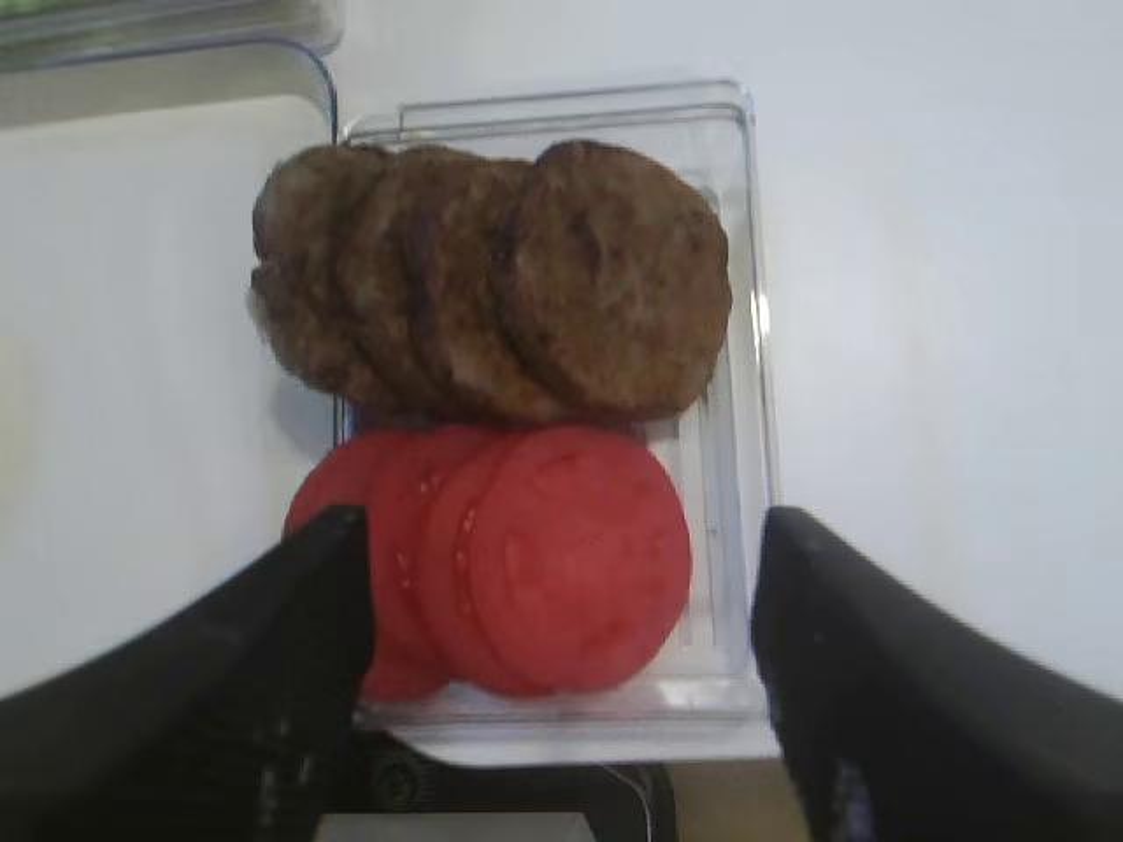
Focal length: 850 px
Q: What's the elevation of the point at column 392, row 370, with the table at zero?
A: Approximately 6.0cm.
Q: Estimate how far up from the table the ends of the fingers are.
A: Approximately 17.6cm.
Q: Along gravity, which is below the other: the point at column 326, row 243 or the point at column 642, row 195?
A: The point at column 642, row 195.
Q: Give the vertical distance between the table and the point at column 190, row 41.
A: Approximately 2.8cm.
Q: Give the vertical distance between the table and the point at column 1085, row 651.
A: Approximately 0.0cm.
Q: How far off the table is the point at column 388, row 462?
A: Approximately 5.2cm.
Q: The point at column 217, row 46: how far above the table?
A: Approximately 2.7cm.
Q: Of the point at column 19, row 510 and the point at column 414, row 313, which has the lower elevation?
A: The point at column 19, row 510.
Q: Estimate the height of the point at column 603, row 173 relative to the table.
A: Approximately 4.7cm.
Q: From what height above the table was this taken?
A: Approximately 30.0cm.
